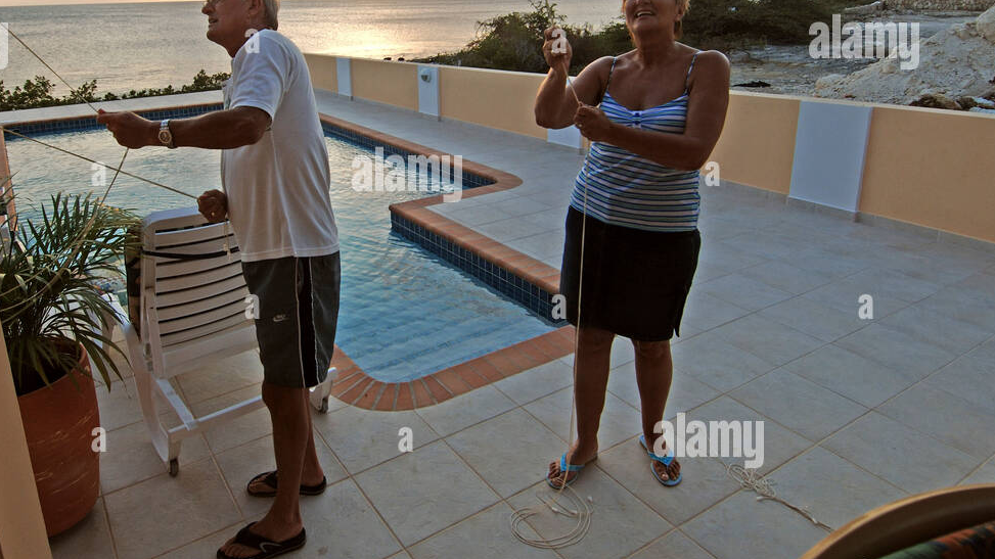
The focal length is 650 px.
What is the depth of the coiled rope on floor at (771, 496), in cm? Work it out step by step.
Endpoints: (724, 465), (830, 532)
Physical size ~ 42.8 cm
Apparent size = sqrt((830 - 724)**2 + (532 - 465)**2) = 125 px
Depth = focal length * physical size / apparent size = 650 * 42.8 / 125 = 222.6 cm
